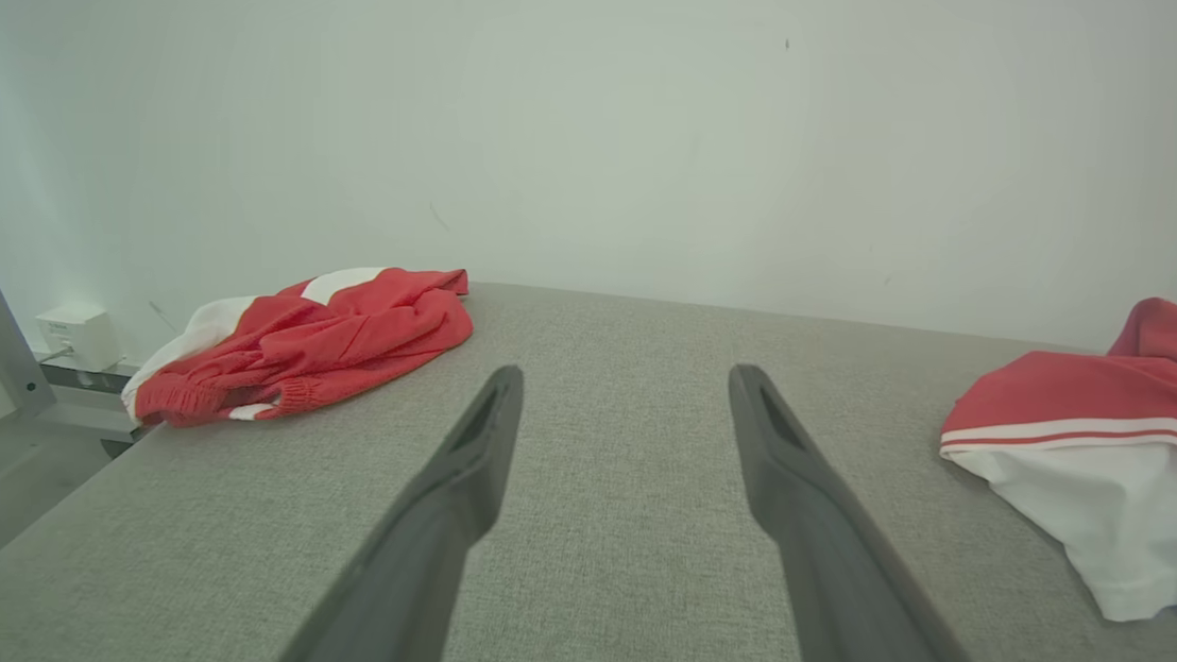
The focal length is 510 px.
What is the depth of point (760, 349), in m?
0.404
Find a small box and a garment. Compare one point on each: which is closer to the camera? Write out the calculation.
Small box: at (71, 334), depth: about 70.5 cm
Garment: at (1130, 463), depth: about 22.6 cm
Depths: 22.6 < 70.5
Closer to the camera: garment
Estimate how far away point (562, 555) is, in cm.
23.1
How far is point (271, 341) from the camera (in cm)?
30.1
